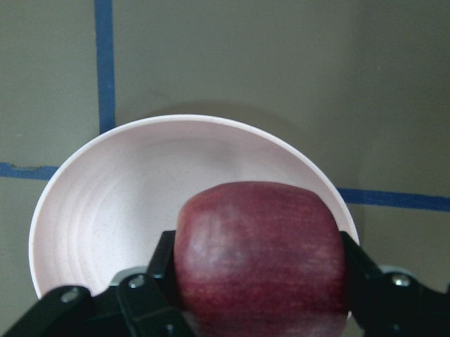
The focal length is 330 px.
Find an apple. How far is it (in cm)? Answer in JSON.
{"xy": [261, 272], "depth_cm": 11.5}
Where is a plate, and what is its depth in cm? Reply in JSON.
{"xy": [107, 205], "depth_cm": 20.9}
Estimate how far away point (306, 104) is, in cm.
19.2
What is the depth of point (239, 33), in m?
0.182
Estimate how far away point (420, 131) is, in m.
0.195
